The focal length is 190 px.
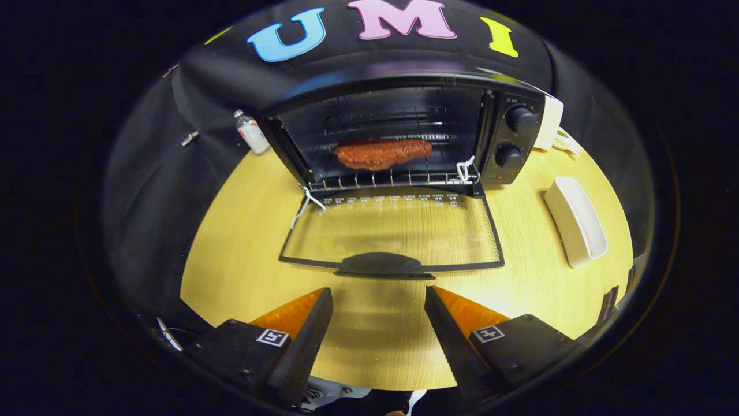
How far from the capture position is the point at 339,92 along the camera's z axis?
14.6 centimetres

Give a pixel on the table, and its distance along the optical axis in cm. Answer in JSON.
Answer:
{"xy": [242, 254], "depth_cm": 27.7}

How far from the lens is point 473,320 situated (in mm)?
83

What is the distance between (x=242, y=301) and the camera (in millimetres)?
225

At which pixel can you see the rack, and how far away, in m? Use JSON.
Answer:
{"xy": [392, 179], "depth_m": 0.255}

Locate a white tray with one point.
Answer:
(576, 222)

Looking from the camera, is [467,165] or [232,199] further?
[232,199]

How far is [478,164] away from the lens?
216 millimetres

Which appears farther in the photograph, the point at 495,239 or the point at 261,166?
the point at 261,166

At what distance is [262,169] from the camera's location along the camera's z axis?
1.345ft

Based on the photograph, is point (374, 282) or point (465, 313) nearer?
point (465, 313)

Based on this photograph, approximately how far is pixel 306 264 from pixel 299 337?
17.6 centimetres

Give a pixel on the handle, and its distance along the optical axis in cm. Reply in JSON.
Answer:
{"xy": [384, 264], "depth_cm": 22.1}

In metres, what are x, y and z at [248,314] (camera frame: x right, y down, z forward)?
(-0.203, 0.182, 0.211)

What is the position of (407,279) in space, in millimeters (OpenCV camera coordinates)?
(38, 87, 211)

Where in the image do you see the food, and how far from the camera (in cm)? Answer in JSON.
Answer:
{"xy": [382, 153], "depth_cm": 22.5}

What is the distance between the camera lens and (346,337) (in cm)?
18.1

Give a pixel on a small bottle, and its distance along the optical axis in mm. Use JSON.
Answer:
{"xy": [252, 132], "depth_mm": 379}

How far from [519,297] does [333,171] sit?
1.133ft

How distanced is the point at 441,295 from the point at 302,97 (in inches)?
9.61

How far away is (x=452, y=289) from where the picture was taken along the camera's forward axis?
0.639 feet

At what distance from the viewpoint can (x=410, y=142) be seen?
221 millimetres

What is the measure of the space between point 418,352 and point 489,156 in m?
0.280
